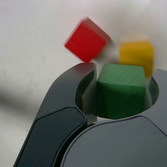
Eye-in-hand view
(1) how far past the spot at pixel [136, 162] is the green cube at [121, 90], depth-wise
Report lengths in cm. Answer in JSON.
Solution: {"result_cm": 6.2}
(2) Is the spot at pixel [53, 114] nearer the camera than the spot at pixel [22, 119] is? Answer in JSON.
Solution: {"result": true}
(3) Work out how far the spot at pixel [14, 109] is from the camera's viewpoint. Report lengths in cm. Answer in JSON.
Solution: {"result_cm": 32.5}
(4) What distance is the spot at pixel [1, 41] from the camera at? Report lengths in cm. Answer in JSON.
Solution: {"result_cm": 24.2}
